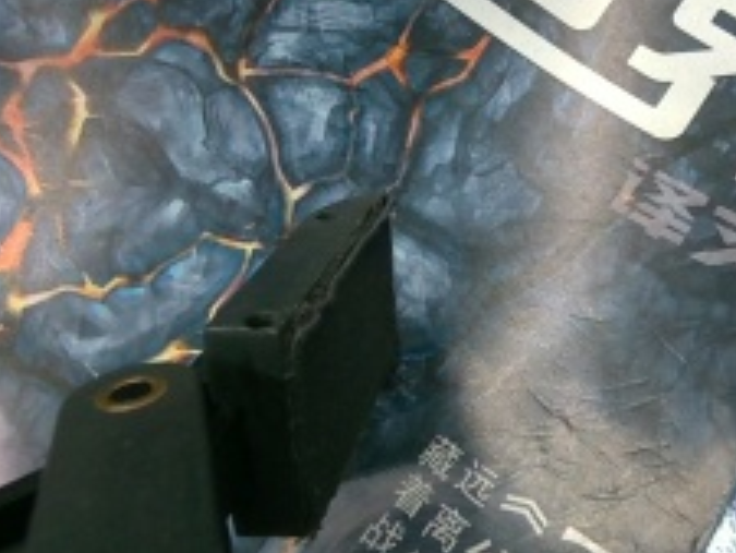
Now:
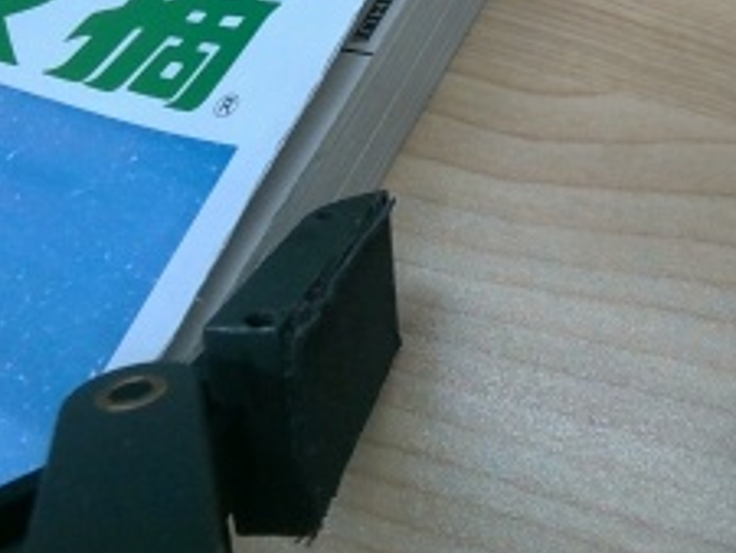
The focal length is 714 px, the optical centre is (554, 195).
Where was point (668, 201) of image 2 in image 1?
out of view
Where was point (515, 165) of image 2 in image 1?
out of view
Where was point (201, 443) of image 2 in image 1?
on the gripper
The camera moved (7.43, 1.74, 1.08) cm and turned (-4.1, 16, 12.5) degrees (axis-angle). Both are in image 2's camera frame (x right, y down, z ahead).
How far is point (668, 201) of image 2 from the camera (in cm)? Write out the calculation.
Same point in image 1: out of view, so can't triangulate
Depth ~ 11.7 cm
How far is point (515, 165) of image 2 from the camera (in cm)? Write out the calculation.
Same point in image 1: out of view, so can't triangulate
Depth ~ 12.1 cm
